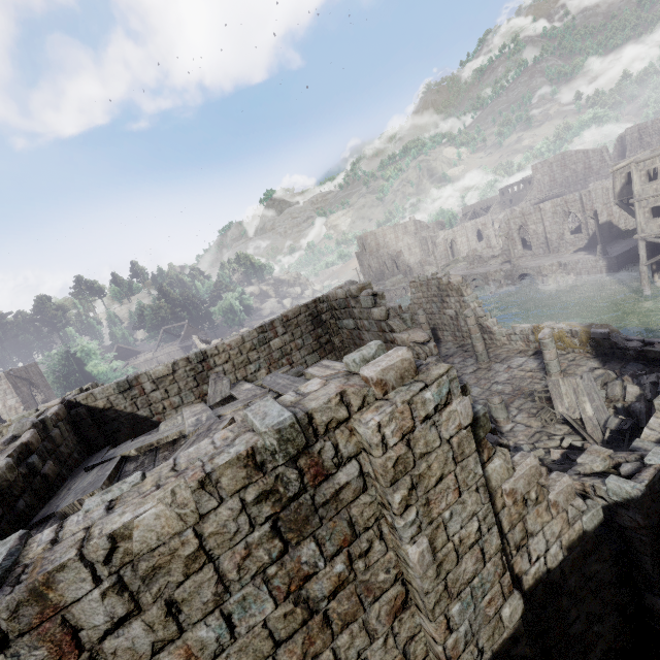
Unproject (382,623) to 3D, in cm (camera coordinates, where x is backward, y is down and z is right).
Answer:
(-375, 334, 59)

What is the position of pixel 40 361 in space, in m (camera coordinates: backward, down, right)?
(-40.12, 3.82, -35.17)

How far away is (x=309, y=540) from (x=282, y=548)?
29cm

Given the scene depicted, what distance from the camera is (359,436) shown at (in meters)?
3.42

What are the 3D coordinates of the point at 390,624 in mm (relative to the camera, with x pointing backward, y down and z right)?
(-3805, 3394, 696)

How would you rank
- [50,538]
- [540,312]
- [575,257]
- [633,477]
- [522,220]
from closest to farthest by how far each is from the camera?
[50,538], [633,477], [540,312], [575,257], [522,220]

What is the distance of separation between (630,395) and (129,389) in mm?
16757

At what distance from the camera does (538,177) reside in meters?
60.5

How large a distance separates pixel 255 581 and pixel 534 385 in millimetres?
15186

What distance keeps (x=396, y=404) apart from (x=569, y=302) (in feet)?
116

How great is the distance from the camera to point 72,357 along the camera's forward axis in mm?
40000

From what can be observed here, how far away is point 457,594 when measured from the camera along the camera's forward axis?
384cm

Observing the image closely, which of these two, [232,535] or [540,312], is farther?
[540,312]

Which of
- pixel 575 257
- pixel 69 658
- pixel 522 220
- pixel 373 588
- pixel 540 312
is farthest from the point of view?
pixel 522 220

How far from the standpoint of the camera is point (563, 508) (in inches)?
205

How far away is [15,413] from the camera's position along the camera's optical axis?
25828 mm

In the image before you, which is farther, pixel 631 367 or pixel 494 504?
pixel 631 367

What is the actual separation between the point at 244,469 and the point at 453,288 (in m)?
20.1

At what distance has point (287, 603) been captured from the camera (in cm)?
322

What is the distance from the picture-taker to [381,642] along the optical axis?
12.3ft

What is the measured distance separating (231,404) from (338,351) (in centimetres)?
678

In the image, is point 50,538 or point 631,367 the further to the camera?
point 631,367

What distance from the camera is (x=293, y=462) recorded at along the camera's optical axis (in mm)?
3184
